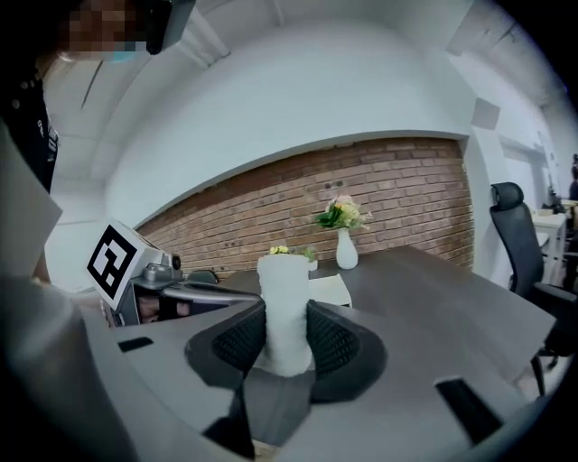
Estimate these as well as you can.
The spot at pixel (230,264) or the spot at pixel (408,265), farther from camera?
the spot at pixel (230,264)
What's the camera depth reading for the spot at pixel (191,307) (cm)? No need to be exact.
11 cm
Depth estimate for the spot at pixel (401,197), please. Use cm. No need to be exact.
67 cm
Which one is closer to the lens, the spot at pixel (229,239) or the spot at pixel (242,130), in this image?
the spot at pixel (242,130)
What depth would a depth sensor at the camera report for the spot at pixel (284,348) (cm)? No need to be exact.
8 cm
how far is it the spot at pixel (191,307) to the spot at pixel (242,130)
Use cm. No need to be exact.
93 cm
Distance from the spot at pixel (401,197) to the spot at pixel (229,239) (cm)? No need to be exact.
117 cm
